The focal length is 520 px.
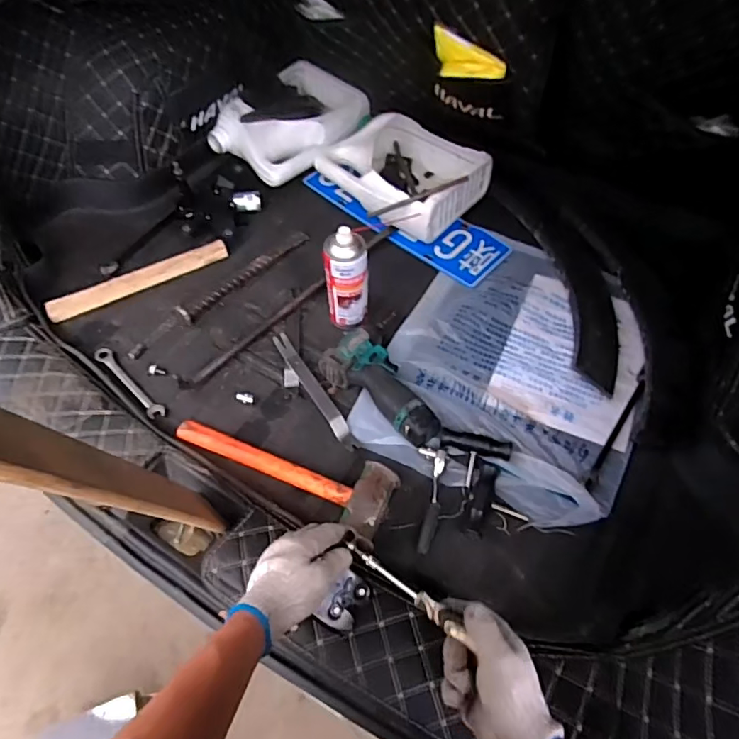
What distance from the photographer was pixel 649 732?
0.457 metres

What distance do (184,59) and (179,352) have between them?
565 mm

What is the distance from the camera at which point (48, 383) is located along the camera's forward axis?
30.15 inches

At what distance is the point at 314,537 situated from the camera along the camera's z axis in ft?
1.831

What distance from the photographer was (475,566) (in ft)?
2.195

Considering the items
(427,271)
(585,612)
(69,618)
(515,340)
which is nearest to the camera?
(585,612)

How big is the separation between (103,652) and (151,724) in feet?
3.949

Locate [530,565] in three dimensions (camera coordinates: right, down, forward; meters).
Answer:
(0.207, 0.253, 0.676)

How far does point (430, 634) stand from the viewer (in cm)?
57.9

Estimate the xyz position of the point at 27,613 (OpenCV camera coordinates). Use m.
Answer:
(-0.837, 0.596, 1.282)

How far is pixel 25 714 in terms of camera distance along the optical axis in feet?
3.906

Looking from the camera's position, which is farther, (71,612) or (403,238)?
(71,612)

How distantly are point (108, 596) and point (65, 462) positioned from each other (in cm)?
126.1

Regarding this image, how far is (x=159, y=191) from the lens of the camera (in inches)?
39.38

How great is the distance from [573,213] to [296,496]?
2.455 ft

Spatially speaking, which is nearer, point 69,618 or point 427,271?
point 427,271

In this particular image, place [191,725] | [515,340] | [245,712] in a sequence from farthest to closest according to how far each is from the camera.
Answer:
1. [245,712]
2. [515,340]
3. [191,725]

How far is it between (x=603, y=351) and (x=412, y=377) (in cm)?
29.7

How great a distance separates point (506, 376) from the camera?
32.37 inches

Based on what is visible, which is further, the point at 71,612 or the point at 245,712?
the point at 71,612

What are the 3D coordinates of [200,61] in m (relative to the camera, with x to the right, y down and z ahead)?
(-0.323, -0.588, 1.000)

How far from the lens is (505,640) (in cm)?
49.7

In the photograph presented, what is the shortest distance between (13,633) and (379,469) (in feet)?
3.772
